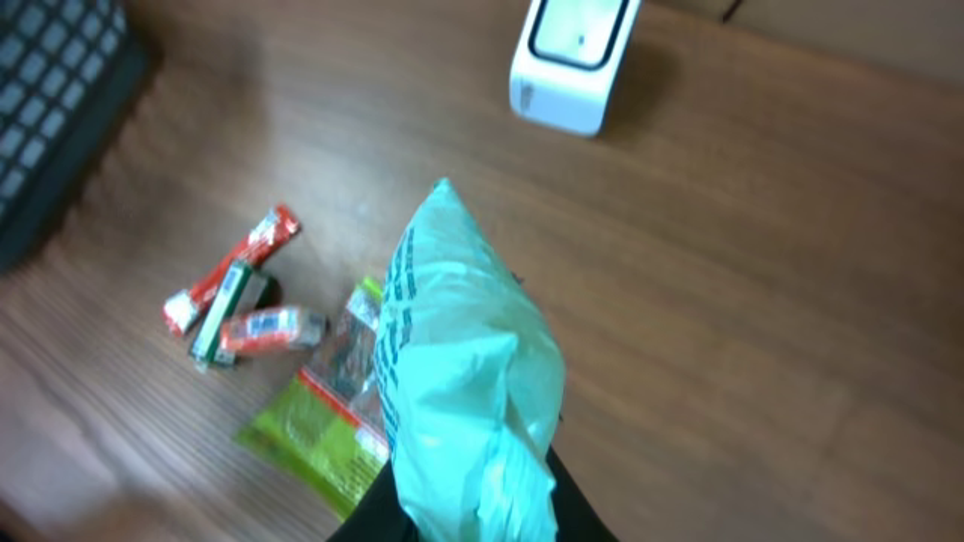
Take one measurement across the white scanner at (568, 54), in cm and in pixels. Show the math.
Physical size ~ 8.8 cm
Edges: (519, 39), (617, 70)
Size in the image = sqrt((617 - 519)**2 + (70 - 39)**2) = 103 px
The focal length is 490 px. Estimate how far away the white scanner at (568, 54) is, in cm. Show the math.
Distance = focal length * physical size / size in the image = 490 * 8.8 / 103 = 41.9 cm
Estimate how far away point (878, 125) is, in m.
0.419
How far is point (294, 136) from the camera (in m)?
0.510
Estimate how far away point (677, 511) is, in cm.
36.2
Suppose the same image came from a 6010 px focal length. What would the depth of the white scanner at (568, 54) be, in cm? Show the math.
Distance = focal length * physical size / size in the image = 6010 * 8.8 / 103 = 513.5 cm
